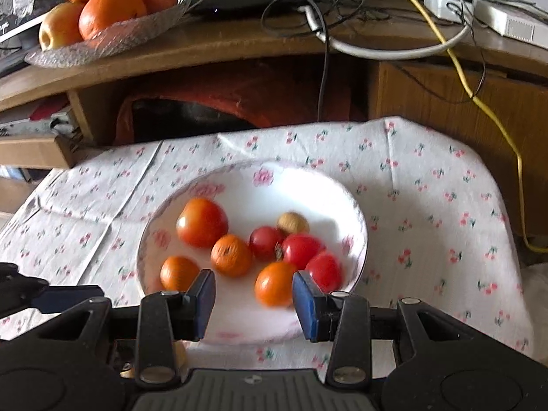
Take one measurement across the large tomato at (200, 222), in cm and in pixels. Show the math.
Physical size ~ 4.3 cm
Endpoints: (182, 240), (219, 206)
Size in pixels = sqrt((219 - 182)**2 + (240 - 206)**2) = 50 px
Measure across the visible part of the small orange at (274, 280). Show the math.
Physical size ~ 3.3 cm
Endpoints: (271, 307), (277, 261)
Size in pixels = sqrt((277 - 271)**2 + (307 - 261)**2) = 46 px
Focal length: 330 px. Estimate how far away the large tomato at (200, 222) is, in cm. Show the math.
Distance from the camera = focal length * physical size / size in pixels = 330 * 4.3 / 50 = 28.4 cm
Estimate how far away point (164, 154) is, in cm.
40.8
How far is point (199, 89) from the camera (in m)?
0.432
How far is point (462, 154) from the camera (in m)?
0.292
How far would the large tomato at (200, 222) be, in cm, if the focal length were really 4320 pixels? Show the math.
Distance from the camera = focal length * physical size / size in pixels = 4320 * 4.3 / 50 = 371.5 cm
